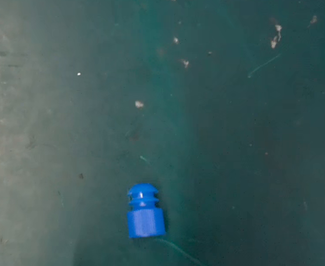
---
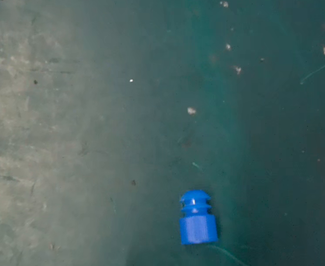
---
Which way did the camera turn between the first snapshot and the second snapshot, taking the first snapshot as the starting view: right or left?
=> Left
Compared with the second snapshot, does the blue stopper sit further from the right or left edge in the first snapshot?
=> Right
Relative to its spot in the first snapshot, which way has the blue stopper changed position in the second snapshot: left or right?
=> Right
